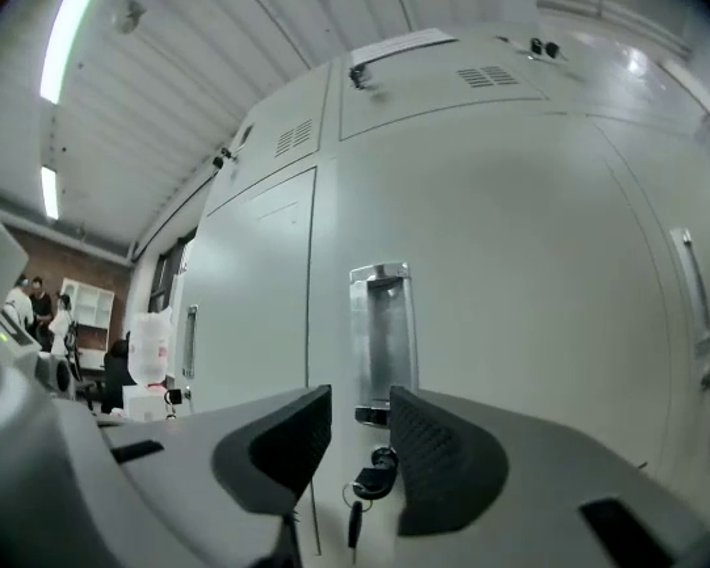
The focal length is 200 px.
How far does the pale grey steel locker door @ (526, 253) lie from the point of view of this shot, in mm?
~108 mm.
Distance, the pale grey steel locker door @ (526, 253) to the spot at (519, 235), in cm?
~1.4 cm.
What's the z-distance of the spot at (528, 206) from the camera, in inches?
~4.5 in.
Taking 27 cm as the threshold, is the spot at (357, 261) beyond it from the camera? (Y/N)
N.
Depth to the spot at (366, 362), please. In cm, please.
~13.4 cm.
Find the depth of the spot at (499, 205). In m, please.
~0.124 m.
